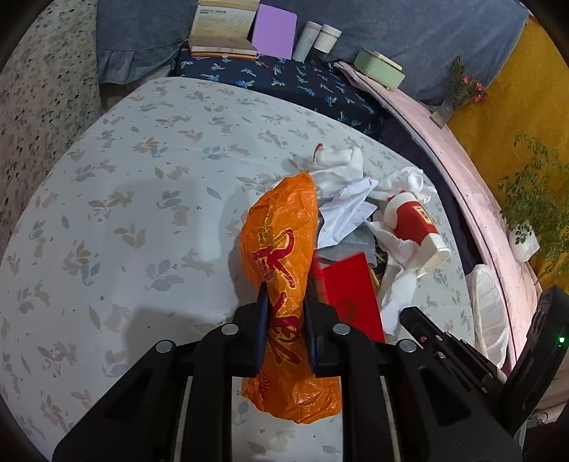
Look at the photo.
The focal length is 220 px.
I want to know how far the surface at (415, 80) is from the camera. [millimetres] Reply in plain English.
The camera sees the surface at (415, 80) at a depth of 810 millimetres.

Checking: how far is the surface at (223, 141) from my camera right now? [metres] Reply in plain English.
The surface at (223, 141) is at a depth of 0.255 metres.

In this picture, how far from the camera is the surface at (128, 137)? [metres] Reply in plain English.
Along the camera's viewing axis, the surface at (128, 137) is 0.208 metres out.

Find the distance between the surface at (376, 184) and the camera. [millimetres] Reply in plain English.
The surface at (376, 184) appears at a camera distance of 222 millimetres.

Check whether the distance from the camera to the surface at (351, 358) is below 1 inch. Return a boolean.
False

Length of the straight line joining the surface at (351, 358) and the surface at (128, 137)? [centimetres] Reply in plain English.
Going straight from the surface at (351, 358) to the surface at (128, 137) covers 31.2 centimetres.

